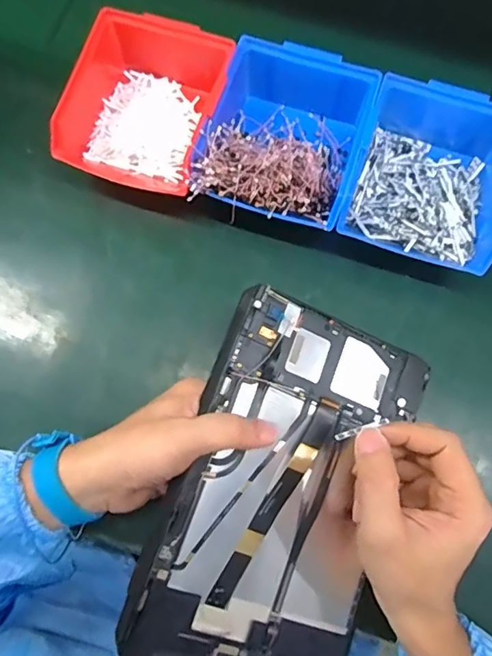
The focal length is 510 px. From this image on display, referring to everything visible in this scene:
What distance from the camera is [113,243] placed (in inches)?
17.45

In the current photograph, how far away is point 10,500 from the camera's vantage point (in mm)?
319

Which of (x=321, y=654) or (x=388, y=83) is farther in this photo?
(x=388, y=83)

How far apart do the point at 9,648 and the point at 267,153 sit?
1.393 feet

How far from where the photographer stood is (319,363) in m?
0.356

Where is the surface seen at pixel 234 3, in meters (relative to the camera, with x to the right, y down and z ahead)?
(-0.015, -0.408, 0.638)

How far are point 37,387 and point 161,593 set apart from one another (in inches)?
7.70

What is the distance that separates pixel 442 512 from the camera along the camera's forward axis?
294 millimetres

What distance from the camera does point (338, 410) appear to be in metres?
0.355

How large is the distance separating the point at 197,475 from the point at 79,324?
0.180m

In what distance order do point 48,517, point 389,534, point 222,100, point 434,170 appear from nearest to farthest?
point 389,534
point 48,517
point 222,100
point 434,170

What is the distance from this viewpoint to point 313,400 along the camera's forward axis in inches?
13.86

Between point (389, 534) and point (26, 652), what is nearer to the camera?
point (389, 534)

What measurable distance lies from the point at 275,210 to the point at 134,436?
0.208 meters

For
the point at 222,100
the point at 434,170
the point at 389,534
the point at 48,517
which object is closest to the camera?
the point at 389,534

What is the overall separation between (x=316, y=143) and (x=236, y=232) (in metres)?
0.106

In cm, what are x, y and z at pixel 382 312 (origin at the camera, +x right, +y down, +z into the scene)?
(11.6, -1.3, 43.1)

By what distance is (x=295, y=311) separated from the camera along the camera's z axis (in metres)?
0.350

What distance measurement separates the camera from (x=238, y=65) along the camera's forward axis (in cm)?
41.5

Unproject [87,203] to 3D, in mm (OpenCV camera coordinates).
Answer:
(-141, -110, 451)

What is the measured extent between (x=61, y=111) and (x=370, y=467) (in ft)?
1.147

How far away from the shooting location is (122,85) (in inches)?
18.58

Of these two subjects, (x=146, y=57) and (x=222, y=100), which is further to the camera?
(x=146, y=57)
